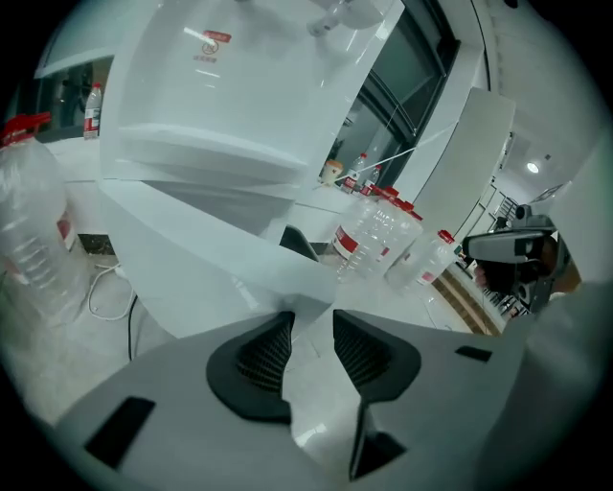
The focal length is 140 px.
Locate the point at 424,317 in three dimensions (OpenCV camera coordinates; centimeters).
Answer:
(82.0, 52.3, 77.9)

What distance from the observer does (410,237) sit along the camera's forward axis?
71.7 centimetres

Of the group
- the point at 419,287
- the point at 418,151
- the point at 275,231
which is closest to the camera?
the point at 275,231

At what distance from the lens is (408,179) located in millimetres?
1048

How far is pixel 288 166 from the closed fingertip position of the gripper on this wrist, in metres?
0.169

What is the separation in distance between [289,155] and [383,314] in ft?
2.683

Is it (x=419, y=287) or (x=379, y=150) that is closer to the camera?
(x=419, y=287)

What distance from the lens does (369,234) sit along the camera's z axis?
0.597 meters

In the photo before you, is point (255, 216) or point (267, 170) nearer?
point (267, 170)

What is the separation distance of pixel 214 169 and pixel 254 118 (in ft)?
0.281

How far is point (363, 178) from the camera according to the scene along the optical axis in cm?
76.5

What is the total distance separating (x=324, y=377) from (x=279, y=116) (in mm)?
630

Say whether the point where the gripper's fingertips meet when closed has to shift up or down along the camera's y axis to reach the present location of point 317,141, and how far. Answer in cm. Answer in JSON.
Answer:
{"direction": "up", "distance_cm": 20.0}

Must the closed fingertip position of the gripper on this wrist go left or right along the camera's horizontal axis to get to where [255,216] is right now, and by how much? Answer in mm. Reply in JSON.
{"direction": "left", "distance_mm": 106}

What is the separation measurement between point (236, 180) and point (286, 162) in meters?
0.068

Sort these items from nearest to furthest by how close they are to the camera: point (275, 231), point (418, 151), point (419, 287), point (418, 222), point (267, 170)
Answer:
point (267, 170) → point (275, 231) → point (418, 222) → point (419, 287) → point (418, 151)

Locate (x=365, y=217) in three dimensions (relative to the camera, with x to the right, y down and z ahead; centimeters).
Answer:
(25.5, -11.4, 60.5)

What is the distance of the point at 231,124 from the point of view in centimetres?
13.6

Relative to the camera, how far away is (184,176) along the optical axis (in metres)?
0.124

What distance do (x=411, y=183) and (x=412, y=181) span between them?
18 millimetres

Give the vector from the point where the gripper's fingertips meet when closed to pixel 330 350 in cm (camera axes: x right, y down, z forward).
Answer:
(7.5, 32.4, 32.6)

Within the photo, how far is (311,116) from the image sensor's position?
0.167 m

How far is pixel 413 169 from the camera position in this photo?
100.2 cm

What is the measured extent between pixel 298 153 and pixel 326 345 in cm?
56.1

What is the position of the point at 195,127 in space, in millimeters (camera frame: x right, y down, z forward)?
(-132, -137, 117)

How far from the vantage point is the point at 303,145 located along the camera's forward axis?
0.618ft

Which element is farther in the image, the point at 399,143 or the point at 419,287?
the point at 399,143
